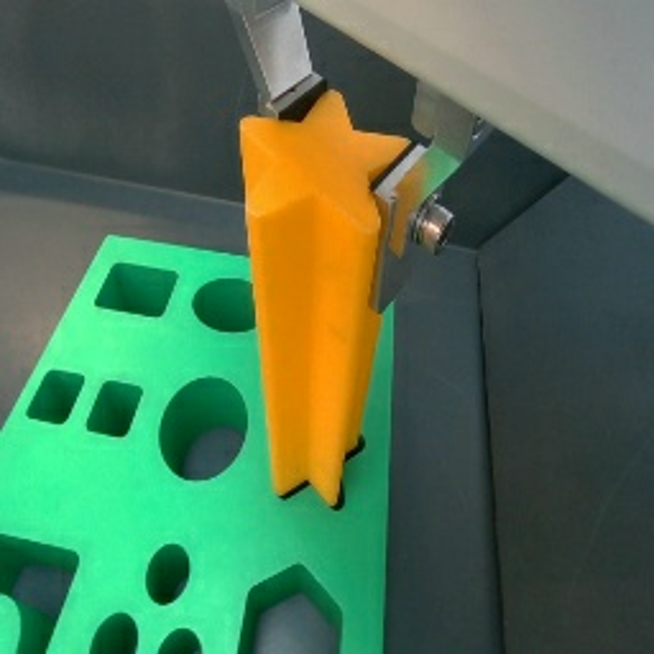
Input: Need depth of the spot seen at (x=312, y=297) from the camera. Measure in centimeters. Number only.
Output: 13.3
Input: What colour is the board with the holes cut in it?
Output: The board with the holes is green.
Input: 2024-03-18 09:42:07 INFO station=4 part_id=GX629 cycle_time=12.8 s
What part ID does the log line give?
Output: The log line gives the part ID as GX629.
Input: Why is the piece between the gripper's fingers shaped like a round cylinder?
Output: It isn't a round cylinder; the piece between the fingers has a star-shaped end.
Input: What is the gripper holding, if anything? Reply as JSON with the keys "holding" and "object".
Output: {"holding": true, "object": "star-shaped block"}
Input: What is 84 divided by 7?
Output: 84 divided by 7 is 12.
